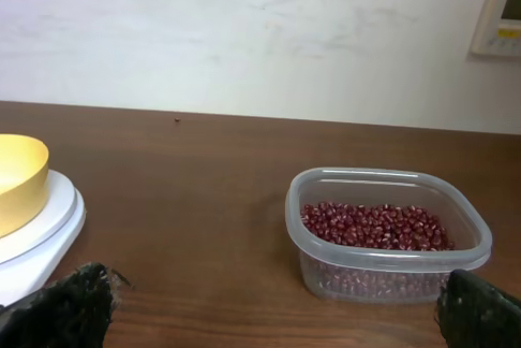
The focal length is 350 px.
the beans at (x=375, y=225) forward offset from the fingertips along the gripper's axis	0.19m
the beans at (x=375, y=225) left-right offset from the gripper axis	Right by 0.09m
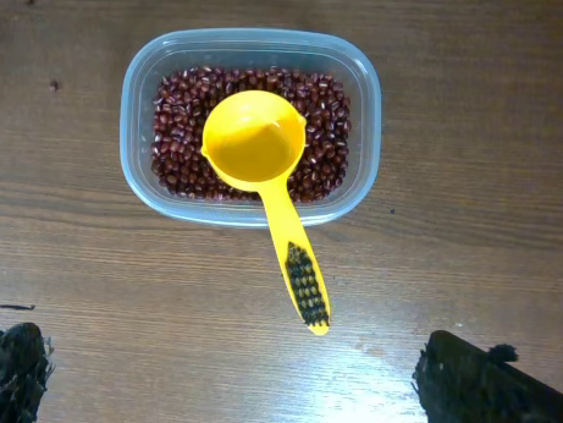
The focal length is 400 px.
the yellow scoop at (x=255, y=137) forward offset from the fingertips along the gripper's axis	0.18m
the yellow scoop at (x=255, y=137) left-right offset from the gripper axis	Right by 0.01m
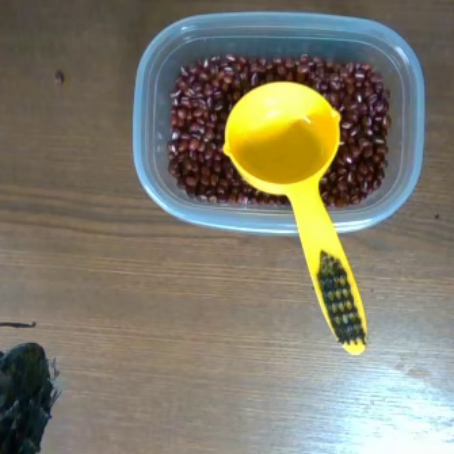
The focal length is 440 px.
the scoop at (x=283, y=136) forward offset from the fingertips along the gripper's axis	0.18m
the scoop at (x=283, y=136) left-right offset from the gripper axis	Right by 0.01m
